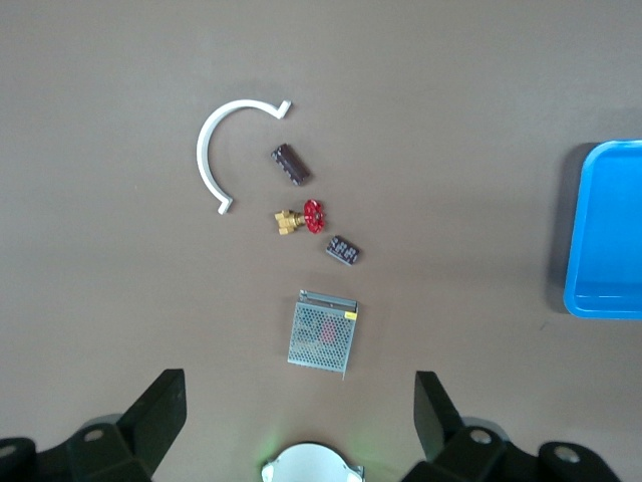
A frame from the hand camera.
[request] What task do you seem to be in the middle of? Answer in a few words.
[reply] Possibly sorting parts into a tray
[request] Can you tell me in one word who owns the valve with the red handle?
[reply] Unknown
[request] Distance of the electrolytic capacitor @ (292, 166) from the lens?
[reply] Relative to the camera, the electrolytic capacitor @ (292, 166) sits at a depth of 58.0 centimetres.
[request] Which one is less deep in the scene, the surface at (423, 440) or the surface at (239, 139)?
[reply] The nearer to the camera, of the surface at (423, 440) and the surface at (239, 139), is the surface at (423, 440).
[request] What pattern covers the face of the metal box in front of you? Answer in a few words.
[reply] A grid of small holes
